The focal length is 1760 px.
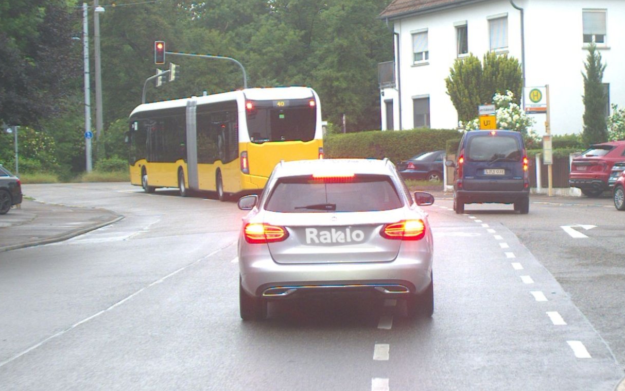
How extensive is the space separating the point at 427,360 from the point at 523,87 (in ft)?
159

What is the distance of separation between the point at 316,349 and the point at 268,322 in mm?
626

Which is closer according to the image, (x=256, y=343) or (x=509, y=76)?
(x=256, y=343)

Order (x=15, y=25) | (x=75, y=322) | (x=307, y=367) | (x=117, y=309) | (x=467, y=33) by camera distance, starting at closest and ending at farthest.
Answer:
1. (x=307, y=367)
2. (x=75, y=322)
3. (x=117, y=309)
4. (x=15, y=25)
5. (x=467, y=33)

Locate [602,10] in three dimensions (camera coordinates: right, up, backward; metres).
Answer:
(11.31, 7.20, -68.74)

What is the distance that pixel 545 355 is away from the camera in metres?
14.1

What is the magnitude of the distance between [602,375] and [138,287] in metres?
8.74

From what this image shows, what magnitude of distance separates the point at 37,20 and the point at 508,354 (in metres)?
24.0

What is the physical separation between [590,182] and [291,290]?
37306 millimetres

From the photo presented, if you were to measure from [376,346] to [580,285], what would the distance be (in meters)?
5.53

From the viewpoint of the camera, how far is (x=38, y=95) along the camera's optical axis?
37434mm

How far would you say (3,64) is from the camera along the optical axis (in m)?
36.4

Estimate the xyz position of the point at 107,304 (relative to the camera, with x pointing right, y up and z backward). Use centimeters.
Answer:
(-219, -115, -1890)

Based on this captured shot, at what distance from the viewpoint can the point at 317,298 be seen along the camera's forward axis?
14901mm

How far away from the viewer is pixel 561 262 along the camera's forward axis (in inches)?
916

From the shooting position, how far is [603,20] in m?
68.9

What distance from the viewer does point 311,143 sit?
170 feet

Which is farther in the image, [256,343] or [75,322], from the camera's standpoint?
[75,322]

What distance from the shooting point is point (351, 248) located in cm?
1490

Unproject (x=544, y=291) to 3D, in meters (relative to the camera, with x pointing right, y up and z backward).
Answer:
(2.53, -1.04, -19.14)

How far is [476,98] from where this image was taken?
202 ft

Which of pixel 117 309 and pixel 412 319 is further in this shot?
pixel 117 309

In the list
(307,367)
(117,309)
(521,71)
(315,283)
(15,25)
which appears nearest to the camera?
(307,367)
